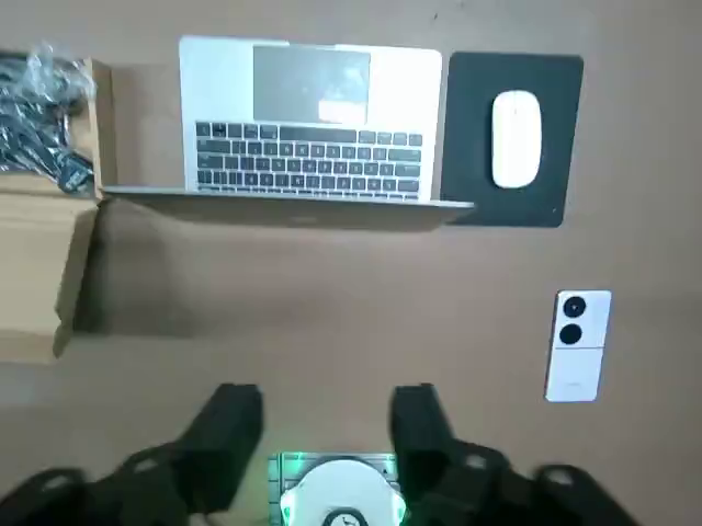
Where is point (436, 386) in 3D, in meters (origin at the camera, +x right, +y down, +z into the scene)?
(0.116, 0.169, 0.602)

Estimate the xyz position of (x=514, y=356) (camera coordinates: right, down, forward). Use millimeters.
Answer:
(226, 126, 596)

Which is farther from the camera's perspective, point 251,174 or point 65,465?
point 65,465

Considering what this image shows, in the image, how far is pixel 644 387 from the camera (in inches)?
24.16

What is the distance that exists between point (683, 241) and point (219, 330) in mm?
635

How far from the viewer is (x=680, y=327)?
0.59 metres

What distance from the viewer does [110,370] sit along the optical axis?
0.58 m

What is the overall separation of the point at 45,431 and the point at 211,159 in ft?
1.51

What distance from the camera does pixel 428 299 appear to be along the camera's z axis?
0.57 meters

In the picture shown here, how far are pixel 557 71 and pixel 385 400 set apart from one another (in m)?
0.48

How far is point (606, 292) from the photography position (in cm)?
57.6

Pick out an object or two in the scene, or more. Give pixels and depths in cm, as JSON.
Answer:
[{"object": "laptop", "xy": [309, 122], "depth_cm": 51.0}, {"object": "white mouse", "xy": [516, 136], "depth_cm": 50.2}]

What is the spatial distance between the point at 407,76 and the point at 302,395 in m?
0.44

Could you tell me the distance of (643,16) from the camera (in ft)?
1.63

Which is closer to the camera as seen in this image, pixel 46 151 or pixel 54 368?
pixel 46 151

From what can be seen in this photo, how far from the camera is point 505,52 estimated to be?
0.50 meters

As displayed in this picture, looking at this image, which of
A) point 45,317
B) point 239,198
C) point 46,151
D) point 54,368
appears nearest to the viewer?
point 239,198

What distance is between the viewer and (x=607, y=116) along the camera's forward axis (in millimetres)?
524
